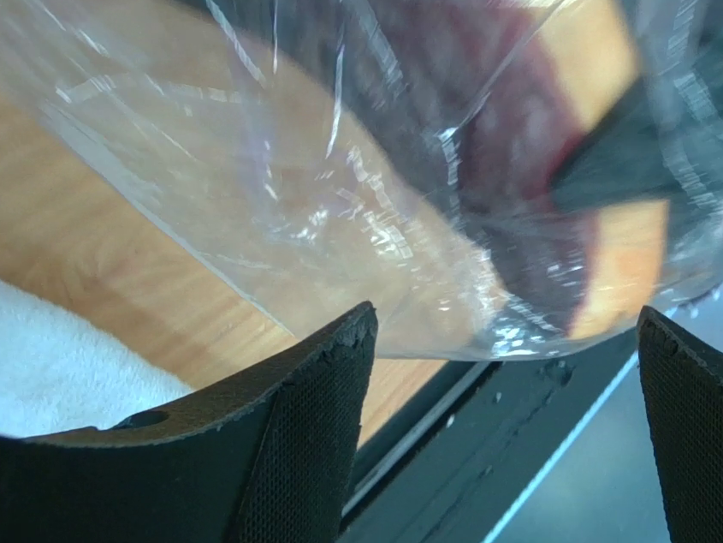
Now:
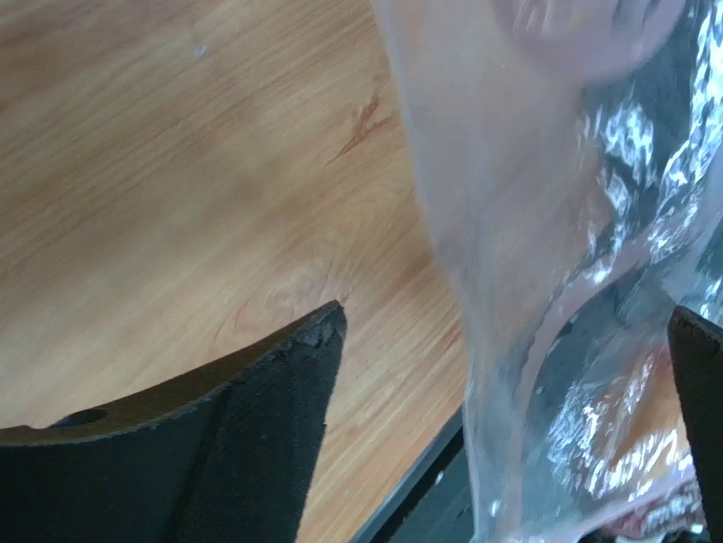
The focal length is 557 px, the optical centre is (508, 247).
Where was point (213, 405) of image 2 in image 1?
on the gripper
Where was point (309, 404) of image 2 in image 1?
on the gripper
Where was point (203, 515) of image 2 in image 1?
on the gripper
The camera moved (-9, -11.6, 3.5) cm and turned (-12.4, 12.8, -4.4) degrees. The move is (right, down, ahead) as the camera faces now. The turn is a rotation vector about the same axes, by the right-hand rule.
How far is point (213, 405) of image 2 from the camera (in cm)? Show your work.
Same point in image 1: it moves with the camera, so can't triangulate
Estimated depth: about 7.8 cm
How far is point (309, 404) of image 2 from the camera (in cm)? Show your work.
Same point in image 1: it moves with the camera, so can't triangulate
Estimated depth: about 9.2 cm
